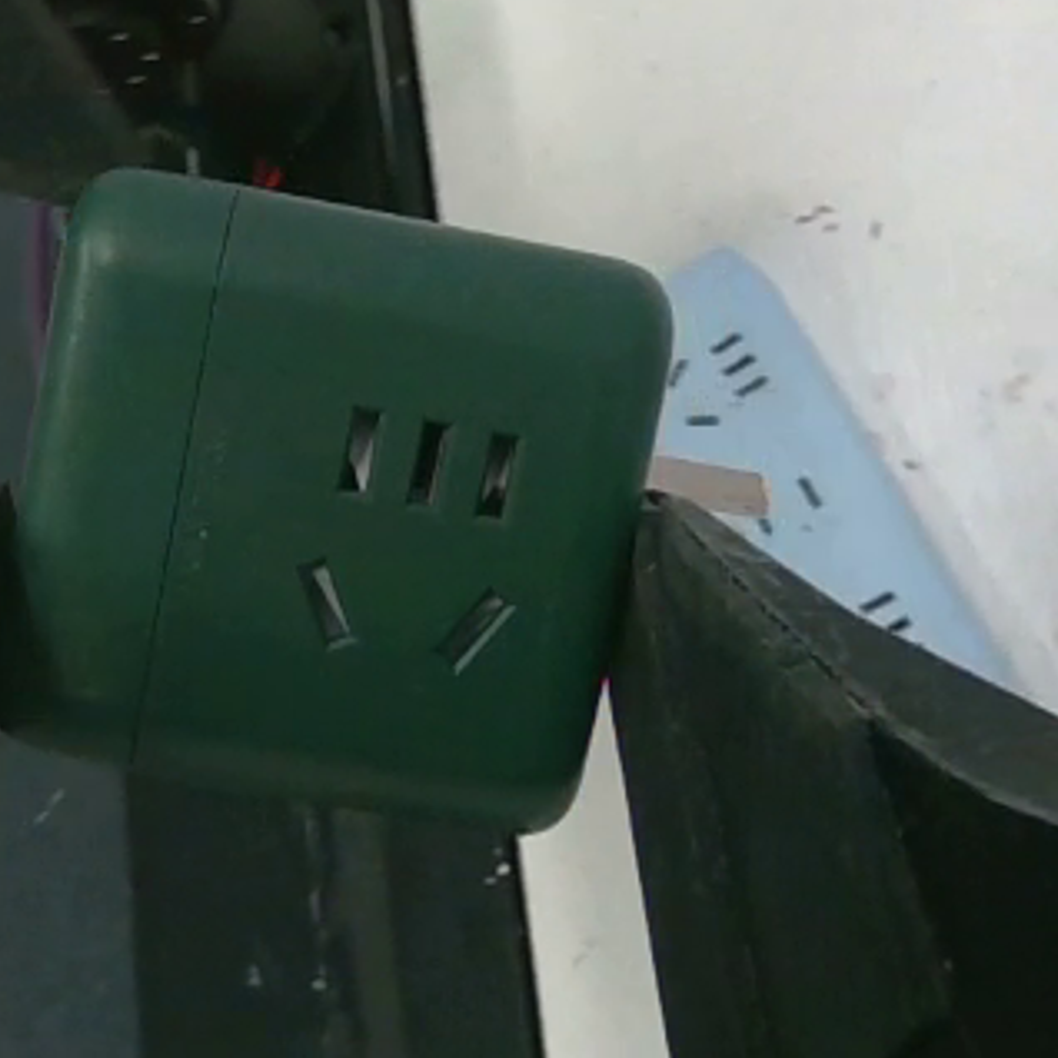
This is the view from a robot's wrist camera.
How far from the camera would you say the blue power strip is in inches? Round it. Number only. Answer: 13
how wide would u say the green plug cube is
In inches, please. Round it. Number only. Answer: 2
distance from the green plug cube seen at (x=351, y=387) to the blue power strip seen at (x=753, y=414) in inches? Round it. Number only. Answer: 9
